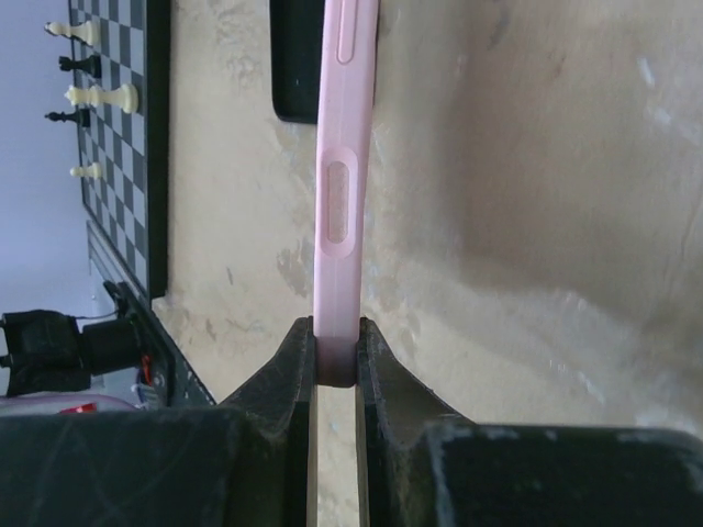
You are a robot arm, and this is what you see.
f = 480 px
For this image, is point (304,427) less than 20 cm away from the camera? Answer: yes
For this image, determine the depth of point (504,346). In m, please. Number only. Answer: 0.185
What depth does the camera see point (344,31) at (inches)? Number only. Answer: 4.2
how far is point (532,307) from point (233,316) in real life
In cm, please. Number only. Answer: 26.3
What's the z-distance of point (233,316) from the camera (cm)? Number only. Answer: 38.1
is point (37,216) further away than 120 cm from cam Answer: no
